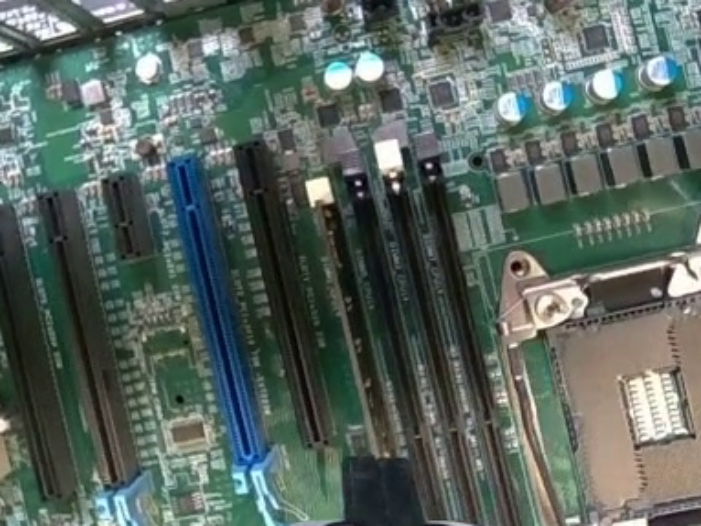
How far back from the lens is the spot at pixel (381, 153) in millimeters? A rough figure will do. 192 mm
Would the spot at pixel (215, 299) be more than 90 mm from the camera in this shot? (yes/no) yes
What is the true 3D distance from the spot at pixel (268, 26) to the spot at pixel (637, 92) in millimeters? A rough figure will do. 109 mm
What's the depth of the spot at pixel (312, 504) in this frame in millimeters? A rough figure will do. 221 mm
